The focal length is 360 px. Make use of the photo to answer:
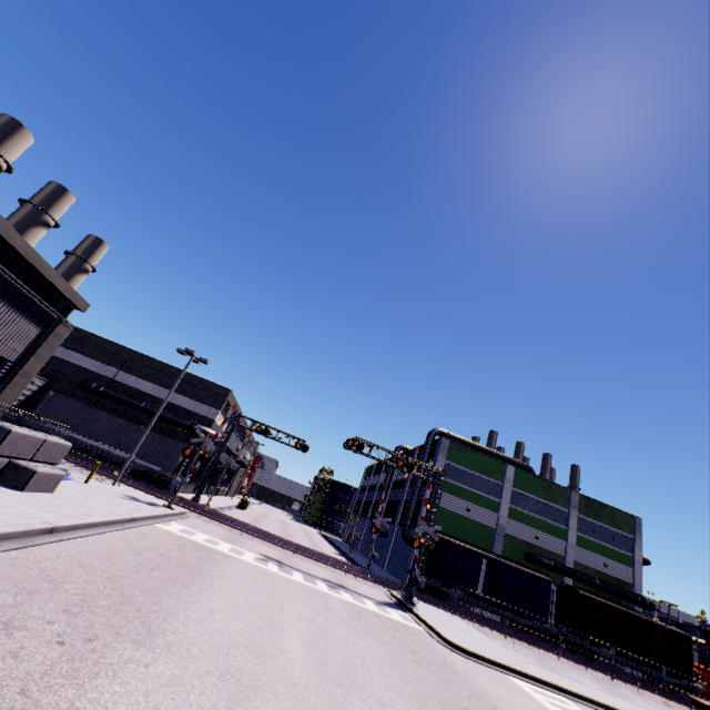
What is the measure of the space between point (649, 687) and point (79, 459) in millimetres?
48217

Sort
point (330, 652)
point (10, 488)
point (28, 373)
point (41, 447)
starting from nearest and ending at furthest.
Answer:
point (330, 652), point (10, 488), point (41, 447), point (28, 373)

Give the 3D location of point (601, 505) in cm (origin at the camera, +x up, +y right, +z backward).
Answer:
(-1715, 2816, -4050)

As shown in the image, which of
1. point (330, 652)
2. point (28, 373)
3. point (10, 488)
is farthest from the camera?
point (28, 373)

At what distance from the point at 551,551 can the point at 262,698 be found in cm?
4108

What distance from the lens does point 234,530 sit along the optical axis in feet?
82.3

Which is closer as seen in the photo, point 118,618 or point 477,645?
point 118,618

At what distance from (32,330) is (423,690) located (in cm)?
1918

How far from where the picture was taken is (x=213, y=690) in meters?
6.07

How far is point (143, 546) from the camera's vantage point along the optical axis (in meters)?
13.0

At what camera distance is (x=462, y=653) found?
15.7 meters

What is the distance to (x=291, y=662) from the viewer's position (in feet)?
27.2

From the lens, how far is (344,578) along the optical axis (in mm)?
24594

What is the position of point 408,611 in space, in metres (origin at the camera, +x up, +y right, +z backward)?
(-15.24, 3.19, -21.06)

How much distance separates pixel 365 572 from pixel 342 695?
2439 centimetres

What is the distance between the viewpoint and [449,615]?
987 inches

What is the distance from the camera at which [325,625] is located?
1227 centimetres

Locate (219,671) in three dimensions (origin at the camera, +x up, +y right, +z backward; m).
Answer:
(-6.00, -2.57, -6.72)

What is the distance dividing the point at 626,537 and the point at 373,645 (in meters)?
41.9

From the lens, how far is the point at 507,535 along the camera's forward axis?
3731cm

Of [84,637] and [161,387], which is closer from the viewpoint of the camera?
[84,637]

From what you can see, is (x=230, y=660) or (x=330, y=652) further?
(x=330, y=652)

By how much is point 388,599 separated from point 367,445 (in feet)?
32.8
